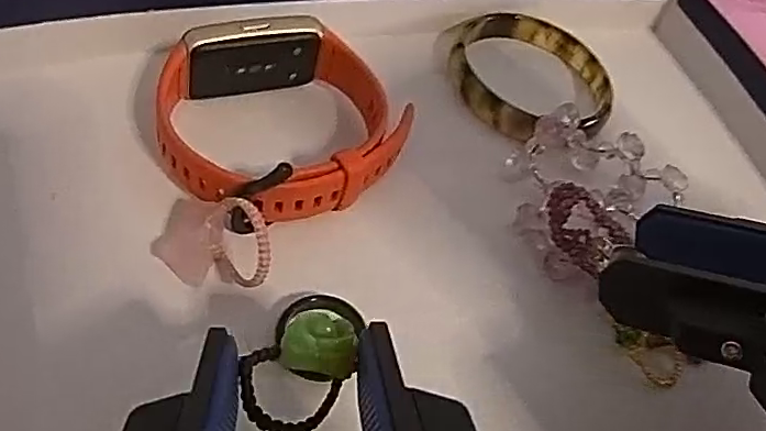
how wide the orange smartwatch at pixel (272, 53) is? Maybe 7 cm.
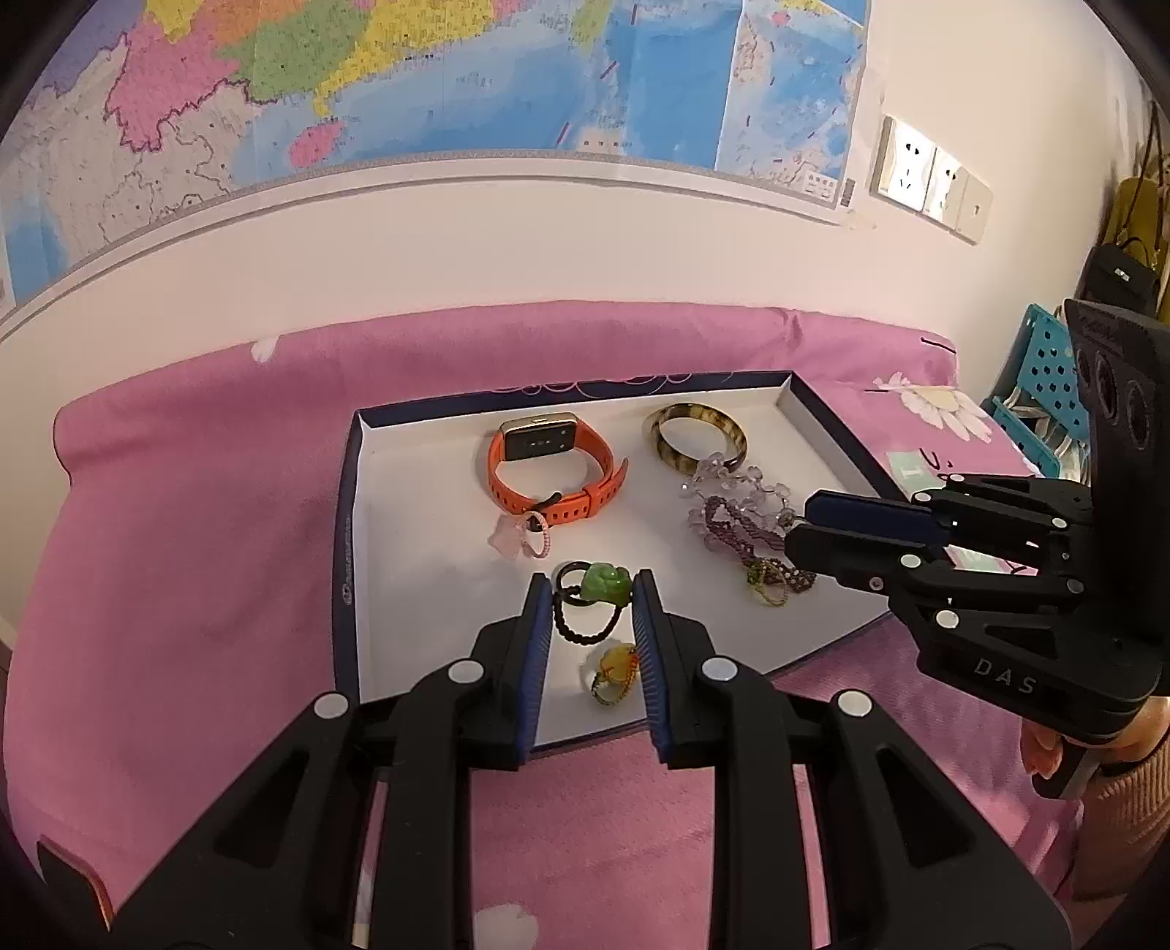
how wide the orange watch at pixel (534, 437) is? Maybe 7 cm.
